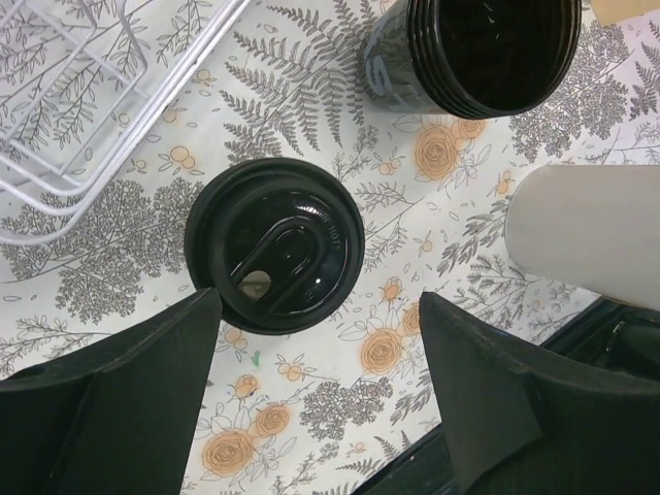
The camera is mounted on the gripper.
**Question:** What is the distance between the camera and the spot at pixel (424,106) (millimeters)?
**Answer:** 234

**Question:** What is the distance between the camera and the spot at pixel (150,137) (millimeters)?
**Answer:** 254

**Question:** What is the distance between the camera and the spot at pixel (317,339) (millimeters)?
**Answer:** 323

**Question:** What is the distance between the camera and the spot at pixel (508,226) (millimeters)?
**Answer:** 364

**Question:** What is the distance between the camera and the spot at pixel (397,113) (millimeters)?
**Answer:** 308

**Question:** What is the distance between the camera and the spot at pixel (137,69) (millimeters)?
**Answer:** 244

